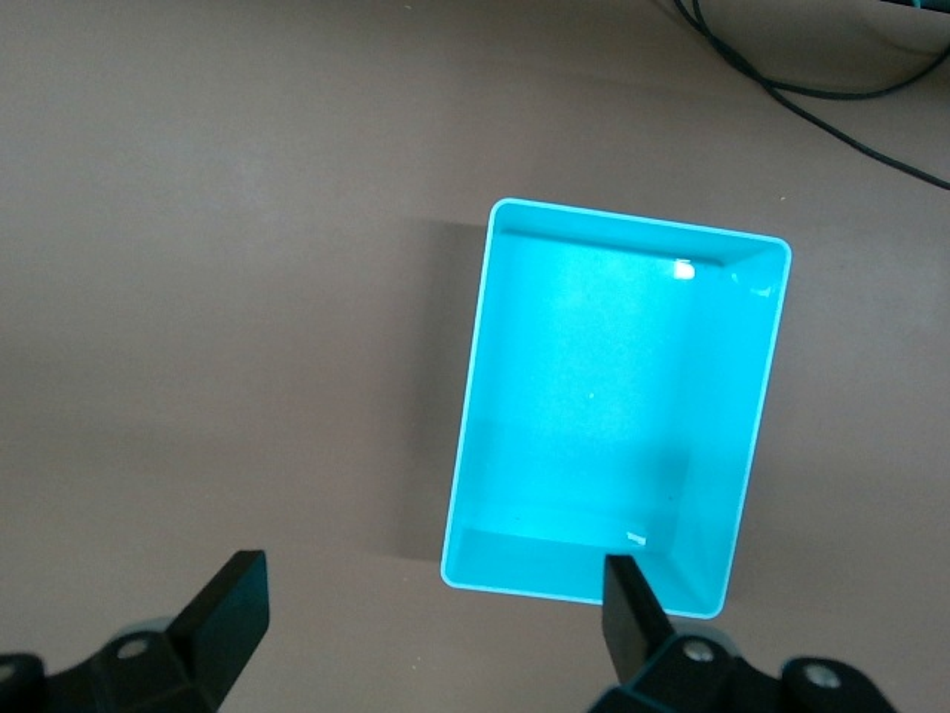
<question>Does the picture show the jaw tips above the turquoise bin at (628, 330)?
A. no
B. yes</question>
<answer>A. no</answer>
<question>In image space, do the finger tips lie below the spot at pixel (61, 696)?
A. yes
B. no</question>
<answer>B. no</answer>
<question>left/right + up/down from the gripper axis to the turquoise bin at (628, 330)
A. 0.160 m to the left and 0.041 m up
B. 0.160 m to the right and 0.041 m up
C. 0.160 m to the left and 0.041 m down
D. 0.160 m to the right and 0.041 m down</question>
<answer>B. 0.160 m to the right and 0.041 m up</answer>
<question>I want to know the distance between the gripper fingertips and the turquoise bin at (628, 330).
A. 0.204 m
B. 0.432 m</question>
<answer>B. 0.432 m</answer>
